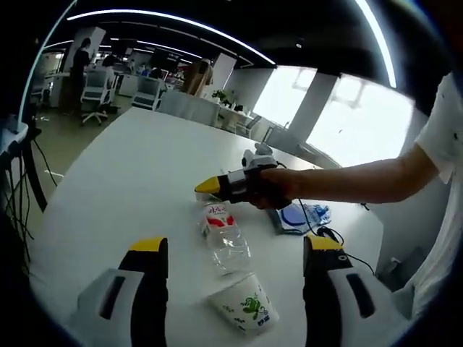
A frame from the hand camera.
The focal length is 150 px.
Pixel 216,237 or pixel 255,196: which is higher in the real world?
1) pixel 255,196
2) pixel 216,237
1
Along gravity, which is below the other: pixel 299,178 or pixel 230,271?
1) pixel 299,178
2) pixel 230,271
2
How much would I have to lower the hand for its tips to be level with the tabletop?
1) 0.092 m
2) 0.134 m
2
